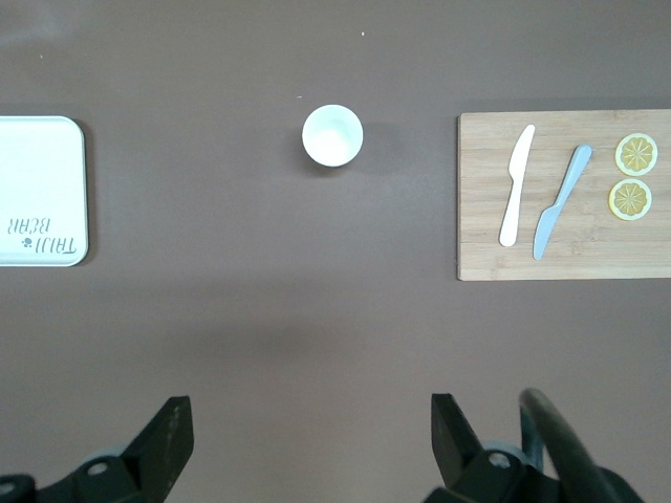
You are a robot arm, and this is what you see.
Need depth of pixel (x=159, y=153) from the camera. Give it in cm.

Roughly 59.6 centimeters

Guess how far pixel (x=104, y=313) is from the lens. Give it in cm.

Roughly 61.5 centimeters

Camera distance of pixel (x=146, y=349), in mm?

Roughly 617 millimeters

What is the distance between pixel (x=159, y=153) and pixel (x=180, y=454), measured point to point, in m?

Roughly 0.548 meters

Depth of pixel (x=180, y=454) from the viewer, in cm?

Roughly 13.8 centimeters

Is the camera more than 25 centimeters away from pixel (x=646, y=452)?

Yes

